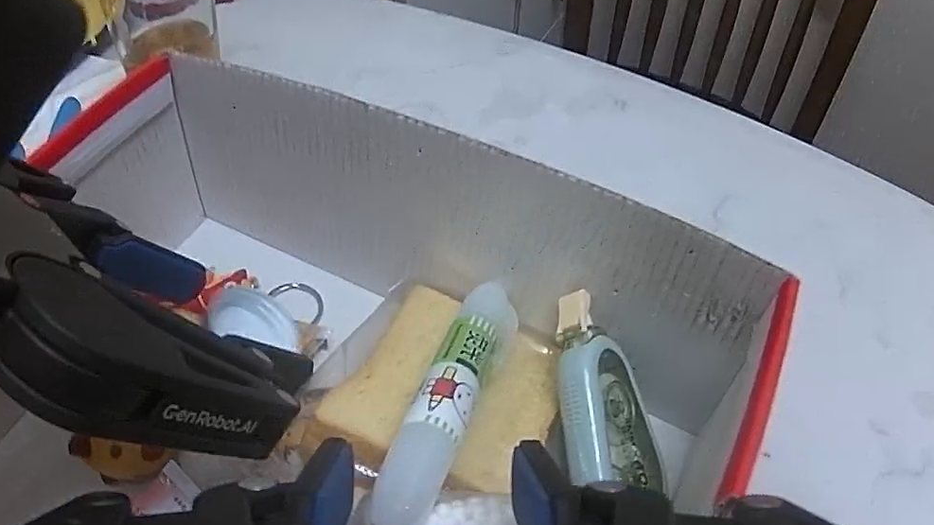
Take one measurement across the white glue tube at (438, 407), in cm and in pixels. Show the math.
Actual size ~ 1.6 cm
Endpoints: (415, 396), (467, 421)
Apparent size = sqrt((467 - 415)**2 + (421 - 396)**2) = 58 px
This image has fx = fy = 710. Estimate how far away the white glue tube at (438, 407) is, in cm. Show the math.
Depth = focal length * actual size / apparent size = 710 * 1.6 / 58 = 19.6 cm
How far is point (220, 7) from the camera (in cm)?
53.3
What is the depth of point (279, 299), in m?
0.337
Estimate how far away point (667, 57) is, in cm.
103.2
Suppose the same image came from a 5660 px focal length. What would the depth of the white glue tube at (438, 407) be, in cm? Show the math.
Depth = focal length * actual size / apparent size = 5660 * 1.6 / 58 = 156.1 cm
